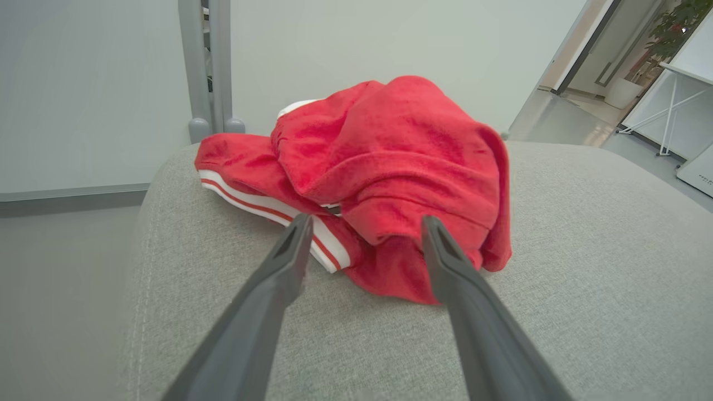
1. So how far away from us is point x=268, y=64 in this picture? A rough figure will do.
It's 52cm away.
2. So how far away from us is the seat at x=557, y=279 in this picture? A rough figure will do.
It's 24cm away.
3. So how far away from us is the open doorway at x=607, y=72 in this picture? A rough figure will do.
It's 319cm away.
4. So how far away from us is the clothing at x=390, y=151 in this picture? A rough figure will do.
It's 12cm away.
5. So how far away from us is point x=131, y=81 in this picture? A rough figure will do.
It's 45cm away.
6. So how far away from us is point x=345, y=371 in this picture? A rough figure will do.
It's 15cm away.
